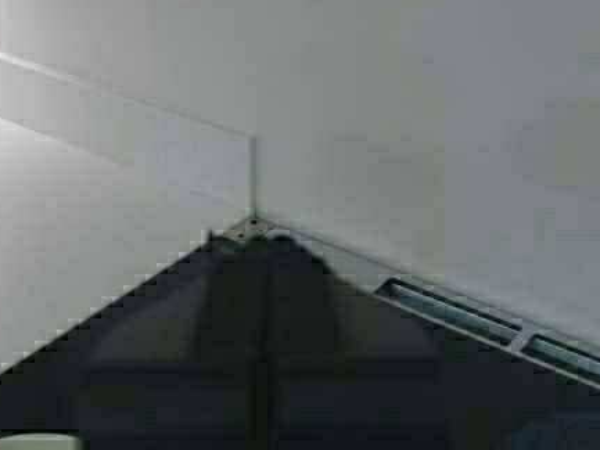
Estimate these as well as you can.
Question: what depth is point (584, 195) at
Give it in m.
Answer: about 0.800 m

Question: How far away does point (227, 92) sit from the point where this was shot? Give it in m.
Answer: about 1.011 m

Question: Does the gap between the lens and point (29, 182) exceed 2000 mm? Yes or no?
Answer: no

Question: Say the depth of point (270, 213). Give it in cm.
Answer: about 104.9 cm

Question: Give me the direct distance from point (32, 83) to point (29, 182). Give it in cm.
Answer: about 15.7 cm

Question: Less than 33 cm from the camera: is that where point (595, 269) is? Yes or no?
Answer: no

